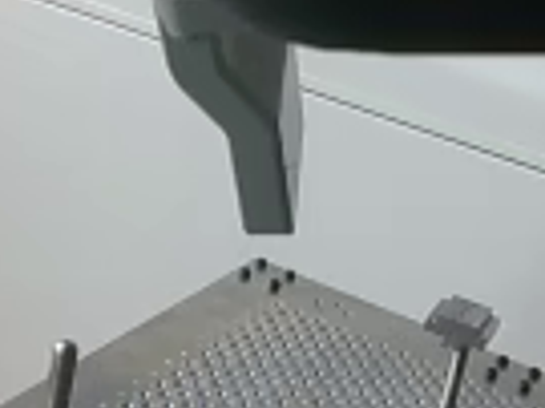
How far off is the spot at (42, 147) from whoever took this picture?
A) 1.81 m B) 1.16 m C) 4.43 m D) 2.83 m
A
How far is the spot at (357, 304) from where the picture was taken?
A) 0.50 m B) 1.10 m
B
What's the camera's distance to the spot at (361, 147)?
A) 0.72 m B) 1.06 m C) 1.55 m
C
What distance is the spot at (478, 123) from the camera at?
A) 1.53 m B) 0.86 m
A
